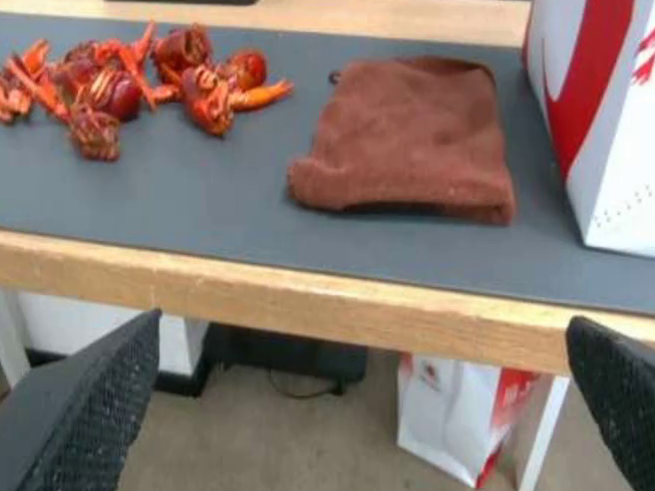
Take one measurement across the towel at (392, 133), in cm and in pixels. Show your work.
Actual span ≈ 12.9 cm
Endpoints: (316, 127), (505, 143)
Span in the image = √((505 - 316)² + (143 - 127)²) = 190 px
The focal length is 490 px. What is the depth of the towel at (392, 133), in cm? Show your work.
Distance = focal length × actual span / span in the image = 490 × 12.9 / 190 = 33.3 cm
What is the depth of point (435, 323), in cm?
23.4
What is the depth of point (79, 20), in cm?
61.6
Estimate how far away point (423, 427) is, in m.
1.16
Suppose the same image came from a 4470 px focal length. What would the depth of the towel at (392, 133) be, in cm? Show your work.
Distance = focal length × actual span / span in the image = 4470 × 12.9 / 190 = 303.5 cm
